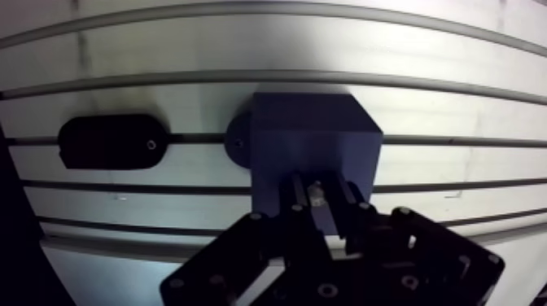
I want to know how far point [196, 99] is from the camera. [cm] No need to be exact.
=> 23 cm, roughly.
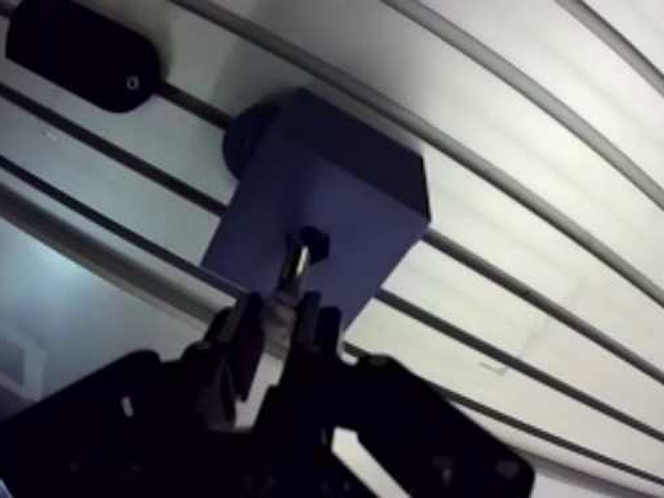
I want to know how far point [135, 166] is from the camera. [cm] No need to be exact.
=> 28 cm, roughly.
